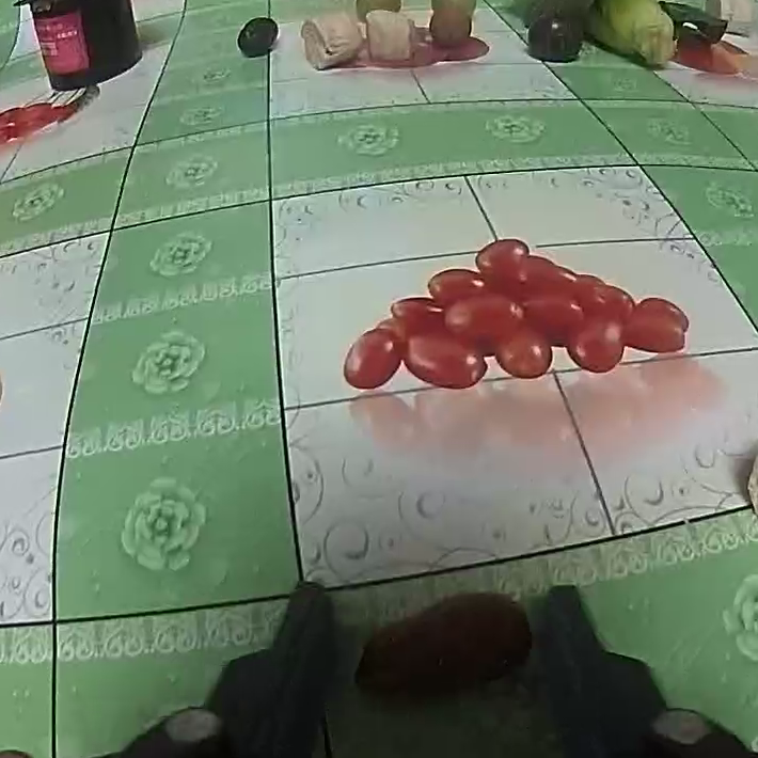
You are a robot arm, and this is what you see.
**Question:** Between the dark red date @ (445, 658) and the counter @ (189, 458), which is at greater depth?
(1) the dark red date
(2) the counter
**Answer:** 2

**Question:** wondering how long the dark red date @ (445, 658) is
(1) 1.9 centimetres
(2) 0.6 centimetres
(3) 1.1 centimetres
(4) 3.3 centimetres
**Answer:** 4

